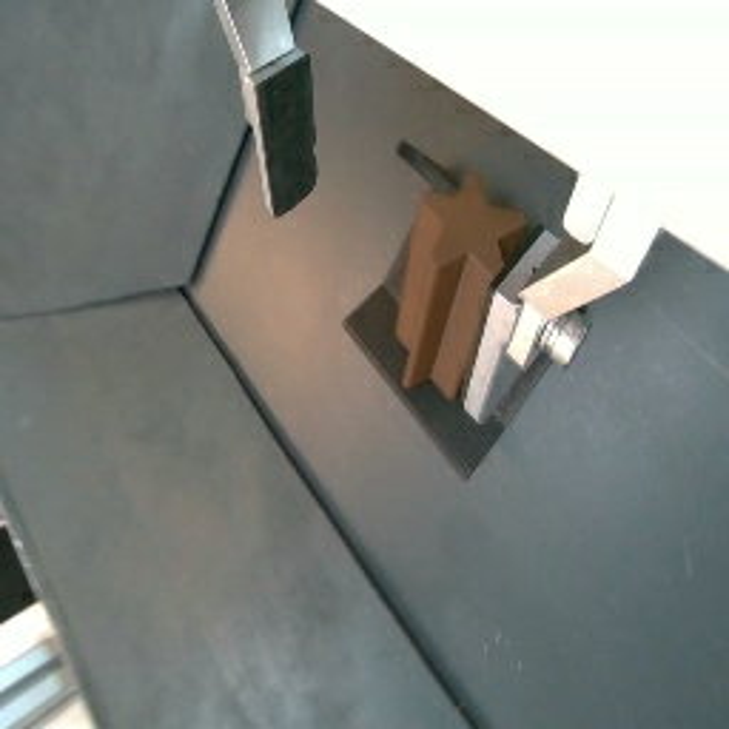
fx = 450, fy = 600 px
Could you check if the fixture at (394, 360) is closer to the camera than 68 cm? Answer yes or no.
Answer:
Yes.
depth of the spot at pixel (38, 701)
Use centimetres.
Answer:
Approximately 36.4 cm.
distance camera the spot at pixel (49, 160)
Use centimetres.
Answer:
Approximately 38.8 cm.
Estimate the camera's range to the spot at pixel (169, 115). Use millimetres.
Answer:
Approximately 380 mm.
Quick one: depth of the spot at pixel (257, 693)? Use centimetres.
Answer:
Approximately 33.4 cm.
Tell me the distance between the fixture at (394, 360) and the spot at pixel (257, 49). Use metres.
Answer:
Approximately 0.201 m.
